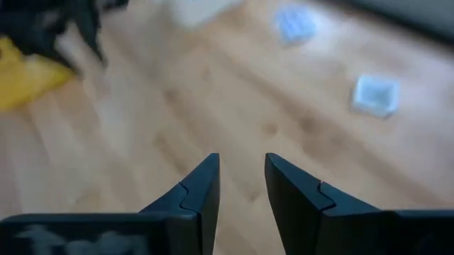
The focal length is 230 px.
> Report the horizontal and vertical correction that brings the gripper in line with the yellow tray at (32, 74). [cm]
left: 32.5, up: 0.4
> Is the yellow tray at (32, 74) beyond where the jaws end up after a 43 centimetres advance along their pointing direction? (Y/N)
N
